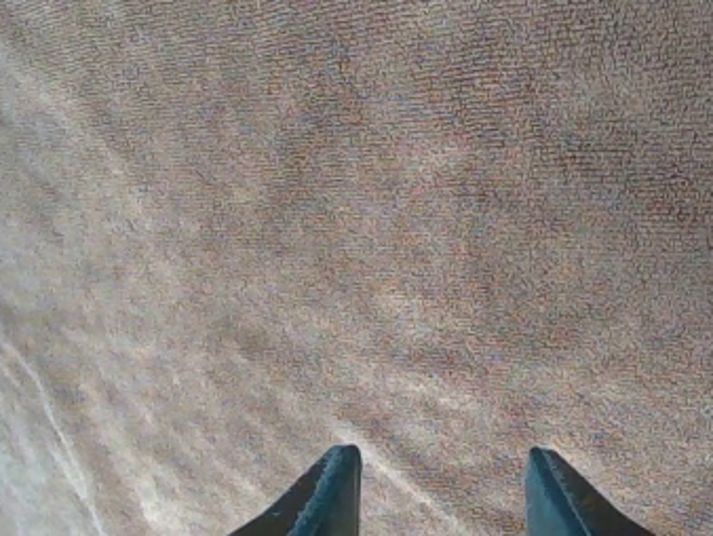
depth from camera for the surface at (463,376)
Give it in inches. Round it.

Approx. 8 inches.

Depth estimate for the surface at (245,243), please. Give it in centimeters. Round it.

Approx. 23 centimeters.

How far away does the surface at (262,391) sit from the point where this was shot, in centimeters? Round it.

Approx. 25 centimeters.

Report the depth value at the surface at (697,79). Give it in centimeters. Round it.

Approx. 15 centimeters.

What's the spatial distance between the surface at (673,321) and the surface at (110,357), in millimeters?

Approx. 198 millimeters.

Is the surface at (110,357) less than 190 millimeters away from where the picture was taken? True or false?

False.

